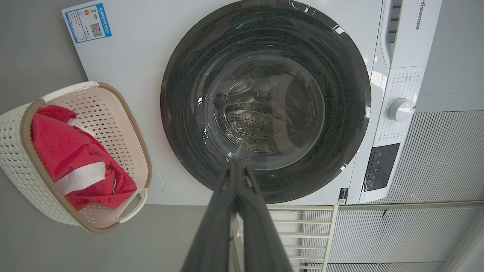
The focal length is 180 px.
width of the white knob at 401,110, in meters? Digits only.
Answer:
0.050
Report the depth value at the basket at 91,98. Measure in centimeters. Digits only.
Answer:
38.7
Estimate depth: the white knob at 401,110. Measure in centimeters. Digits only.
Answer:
38.1
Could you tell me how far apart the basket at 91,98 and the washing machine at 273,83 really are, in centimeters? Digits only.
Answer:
39.6
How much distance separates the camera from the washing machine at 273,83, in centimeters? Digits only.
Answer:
41.6
